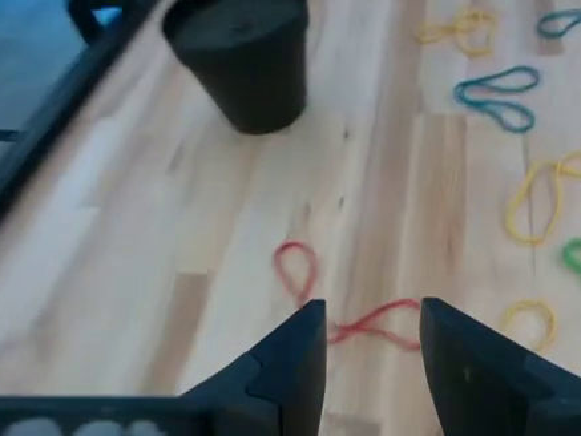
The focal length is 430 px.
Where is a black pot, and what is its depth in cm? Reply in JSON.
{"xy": [235, 39], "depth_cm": 33.6}
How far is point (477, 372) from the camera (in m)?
0.073
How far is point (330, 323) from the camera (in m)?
0.286
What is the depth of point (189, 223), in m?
0.352
